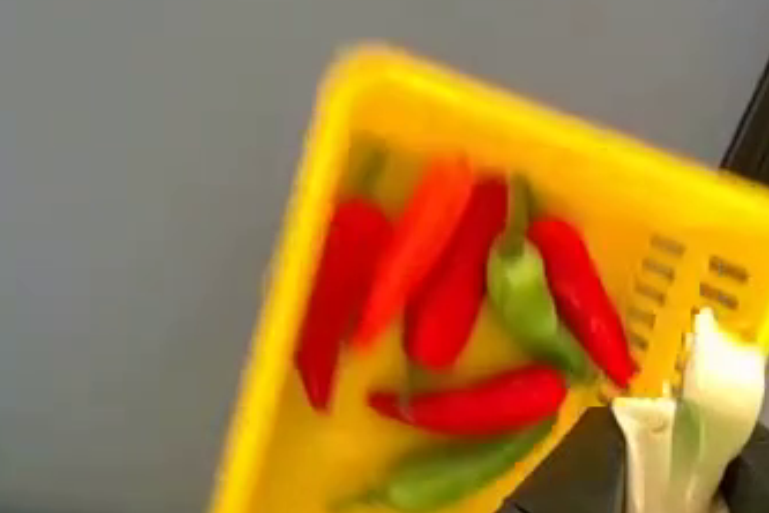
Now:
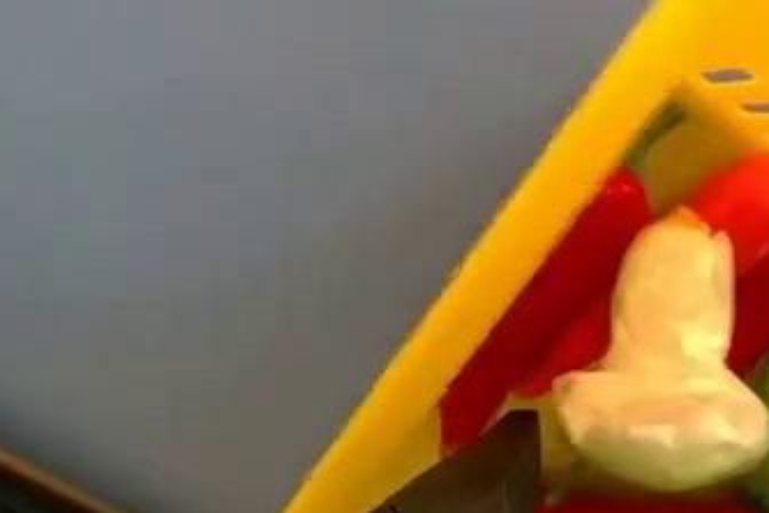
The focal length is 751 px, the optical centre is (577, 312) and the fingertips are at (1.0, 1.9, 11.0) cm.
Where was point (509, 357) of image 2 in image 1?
[331, 331]
